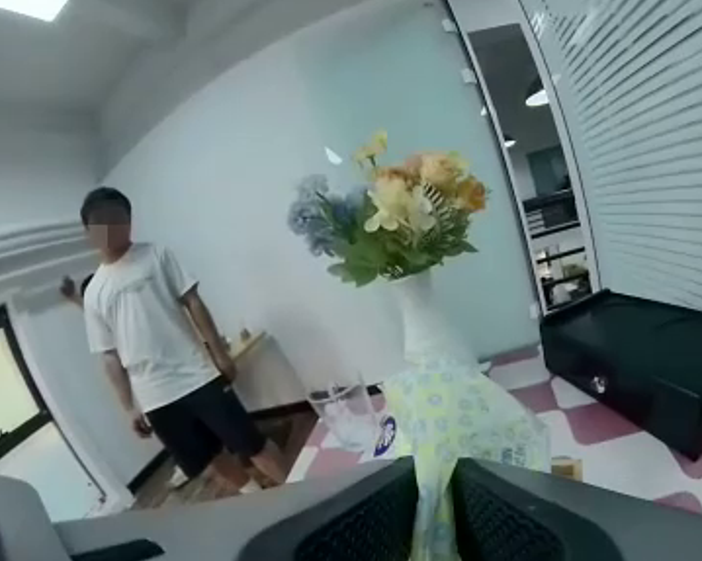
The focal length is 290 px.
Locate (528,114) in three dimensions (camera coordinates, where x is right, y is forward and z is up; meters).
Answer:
(0.905, 1.309, 0.948)

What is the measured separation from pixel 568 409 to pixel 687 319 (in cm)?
18.3

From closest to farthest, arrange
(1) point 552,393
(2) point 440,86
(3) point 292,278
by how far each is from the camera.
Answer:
(1) point 552,393 → (2) point 440,86 → (3) point 292,278

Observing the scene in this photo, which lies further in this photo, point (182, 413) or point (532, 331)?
point (532, 331)

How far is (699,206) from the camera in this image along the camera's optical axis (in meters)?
0.233

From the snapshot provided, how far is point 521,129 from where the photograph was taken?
4.425 feet

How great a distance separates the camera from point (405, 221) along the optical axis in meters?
0.278

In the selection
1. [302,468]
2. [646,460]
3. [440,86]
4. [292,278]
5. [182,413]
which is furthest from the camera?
[292,278]

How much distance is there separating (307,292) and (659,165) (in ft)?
6.155

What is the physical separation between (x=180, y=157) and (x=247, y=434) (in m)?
2.020

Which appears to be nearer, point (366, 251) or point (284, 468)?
point (366, 251)

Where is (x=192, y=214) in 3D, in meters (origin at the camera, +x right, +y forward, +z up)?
(-1.188, 2.191, 0.496)

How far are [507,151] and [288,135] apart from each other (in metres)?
1.313

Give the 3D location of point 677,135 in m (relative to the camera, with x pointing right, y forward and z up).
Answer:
(0.457, 0.244, 0.241)

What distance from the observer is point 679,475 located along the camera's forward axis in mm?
115

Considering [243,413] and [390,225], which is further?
[243,413]

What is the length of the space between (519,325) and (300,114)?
187.4 cm

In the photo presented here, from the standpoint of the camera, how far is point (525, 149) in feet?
4.476

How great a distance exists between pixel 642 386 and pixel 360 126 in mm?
1812

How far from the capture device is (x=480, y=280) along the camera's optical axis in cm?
158.0

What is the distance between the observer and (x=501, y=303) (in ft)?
5.113

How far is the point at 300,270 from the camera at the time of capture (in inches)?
77.74

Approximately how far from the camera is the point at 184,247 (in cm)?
227.5
